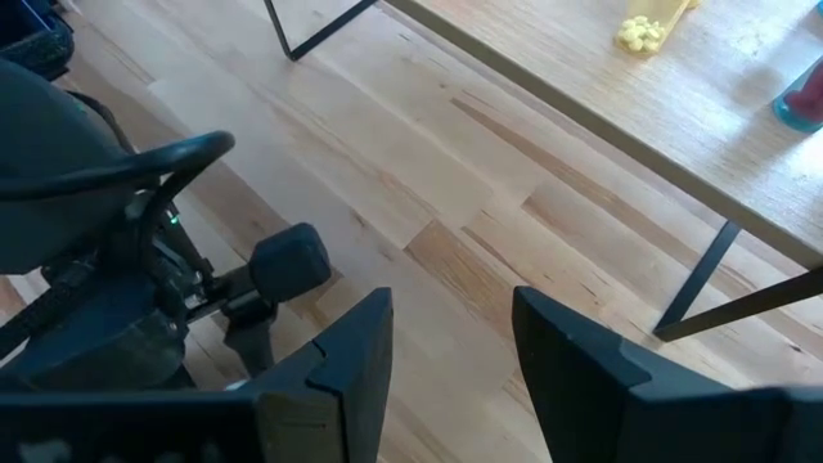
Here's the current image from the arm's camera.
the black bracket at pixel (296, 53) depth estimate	0.409 metres
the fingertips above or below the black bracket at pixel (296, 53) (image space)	below
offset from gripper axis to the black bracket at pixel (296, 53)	0.134 metres left / 0.077 metres up
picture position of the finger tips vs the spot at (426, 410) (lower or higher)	higher
